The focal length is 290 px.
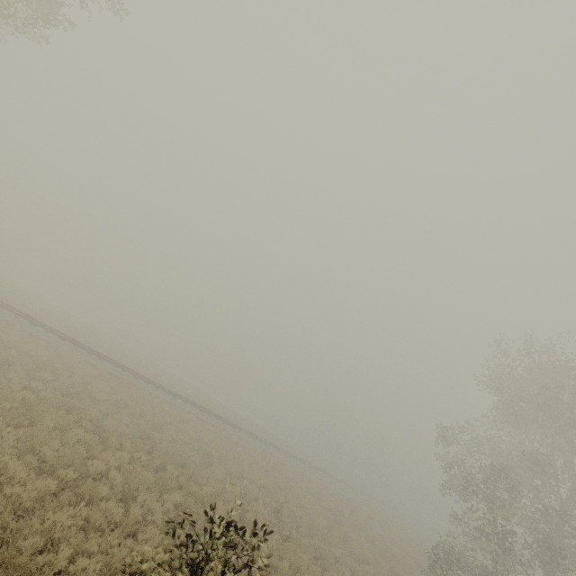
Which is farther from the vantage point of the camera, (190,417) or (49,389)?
(190,417)

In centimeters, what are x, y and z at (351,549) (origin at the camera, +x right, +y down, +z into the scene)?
(362, 1491, 1642)

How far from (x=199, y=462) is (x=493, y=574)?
57.7 ft

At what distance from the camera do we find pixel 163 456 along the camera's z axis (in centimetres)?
1321

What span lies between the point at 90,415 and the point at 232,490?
770 centimetres

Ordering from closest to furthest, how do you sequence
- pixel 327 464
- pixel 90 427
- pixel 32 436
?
1. pixel 32 436
2. pixel 90 427
3. pixel 327 464

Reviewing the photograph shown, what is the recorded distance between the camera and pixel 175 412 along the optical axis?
913 inches

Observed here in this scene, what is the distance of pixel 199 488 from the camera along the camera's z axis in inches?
482

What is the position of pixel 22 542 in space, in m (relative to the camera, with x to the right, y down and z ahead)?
(-5.17, 4.96, 5.62)

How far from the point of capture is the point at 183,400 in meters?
28.3

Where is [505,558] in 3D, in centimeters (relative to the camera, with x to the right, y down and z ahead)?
(1153, 1435, 1528)

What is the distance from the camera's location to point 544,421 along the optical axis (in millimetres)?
19109

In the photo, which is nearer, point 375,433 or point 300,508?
point 300,508

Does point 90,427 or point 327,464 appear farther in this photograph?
point 327,464

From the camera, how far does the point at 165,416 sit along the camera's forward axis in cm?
1981

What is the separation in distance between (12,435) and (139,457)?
572 cm

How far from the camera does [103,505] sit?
7.64 m

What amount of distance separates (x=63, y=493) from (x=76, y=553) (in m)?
1.70

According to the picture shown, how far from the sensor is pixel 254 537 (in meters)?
4.66

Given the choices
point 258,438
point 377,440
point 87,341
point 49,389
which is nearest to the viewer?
point 49,389

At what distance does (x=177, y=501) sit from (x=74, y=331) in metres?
27.9
